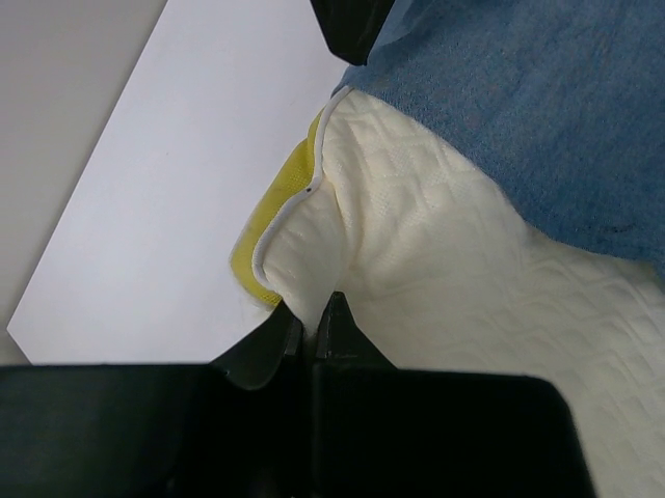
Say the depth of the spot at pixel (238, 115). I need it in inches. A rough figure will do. About 16 inches
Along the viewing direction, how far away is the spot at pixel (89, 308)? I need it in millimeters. About 488 millimeters
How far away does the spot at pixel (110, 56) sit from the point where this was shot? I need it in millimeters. About 447 millimeters
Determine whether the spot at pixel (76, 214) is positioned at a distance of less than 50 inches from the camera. Yes
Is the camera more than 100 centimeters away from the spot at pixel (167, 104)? No
